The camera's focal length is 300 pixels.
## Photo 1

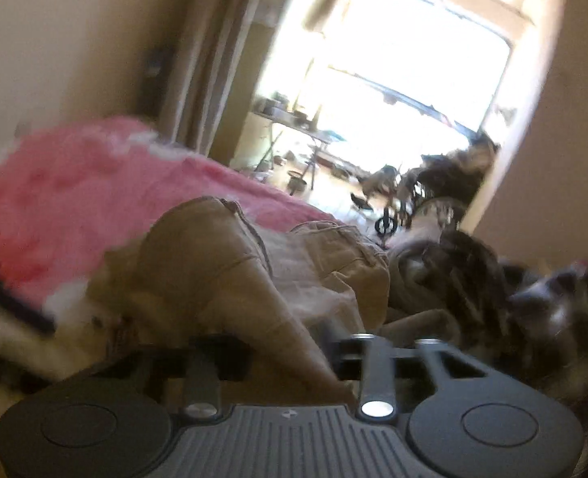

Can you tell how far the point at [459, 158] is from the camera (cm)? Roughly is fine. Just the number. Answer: 153
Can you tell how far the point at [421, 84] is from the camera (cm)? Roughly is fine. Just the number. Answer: 229
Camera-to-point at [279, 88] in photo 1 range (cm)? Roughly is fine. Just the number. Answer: 203
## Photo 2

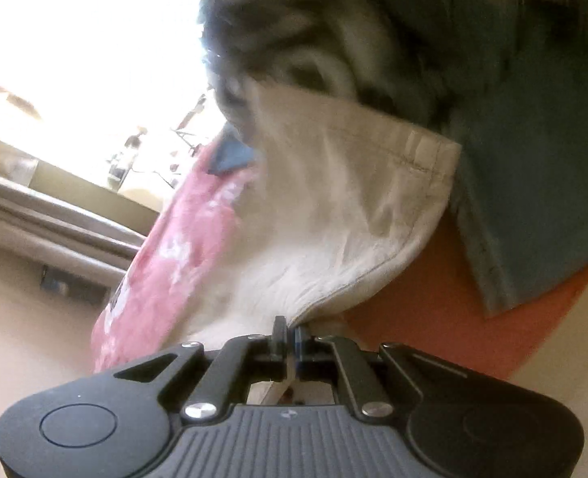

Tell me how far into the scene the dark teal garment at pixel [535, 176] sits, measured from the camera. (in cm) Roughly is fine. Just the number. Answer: 13
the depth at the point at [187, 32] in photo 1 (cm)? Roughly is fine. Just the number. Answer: 118
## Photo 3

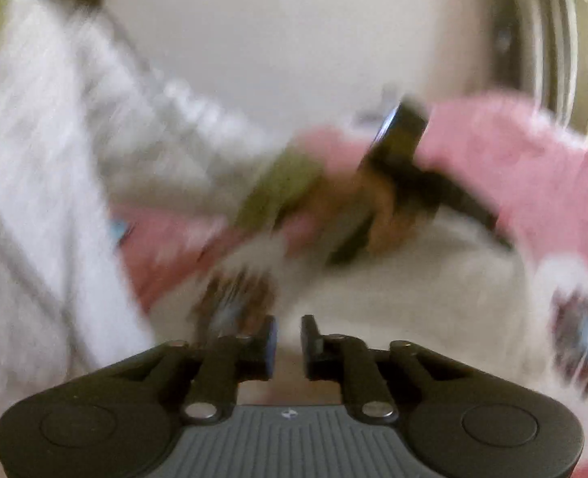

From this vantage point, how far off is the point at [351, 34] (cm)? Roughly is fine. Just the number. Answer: 108
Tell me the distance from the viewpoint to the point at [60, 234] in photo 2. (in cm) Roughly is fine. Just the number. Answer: 124
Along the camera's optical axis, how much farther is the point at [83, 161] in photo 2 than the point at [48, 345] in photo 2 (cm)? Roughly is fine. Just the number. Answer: 60
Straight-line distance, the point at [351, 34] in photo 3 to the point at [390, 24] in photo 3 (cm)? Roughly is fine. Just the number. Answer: 22
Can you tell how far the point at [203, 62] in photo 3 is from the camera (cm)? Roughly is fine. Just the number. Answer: 96
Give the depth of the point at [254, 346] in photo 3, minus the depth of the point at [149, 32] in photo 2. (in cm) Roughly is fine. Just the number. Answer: -172
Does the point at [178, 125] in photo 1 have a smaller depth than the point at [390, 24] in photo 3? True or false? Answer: false
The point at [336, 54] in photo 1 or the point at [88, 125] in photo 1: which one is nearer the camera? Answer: point at [88, 125] in photo 1
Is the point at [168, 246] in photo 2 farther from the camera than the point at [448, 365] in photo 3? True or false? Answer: true
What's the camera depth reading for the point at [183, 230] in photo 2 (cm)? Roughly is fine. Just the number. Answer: 44
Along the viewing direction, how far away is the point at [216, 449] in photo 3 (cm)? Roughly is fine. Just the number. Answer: 4
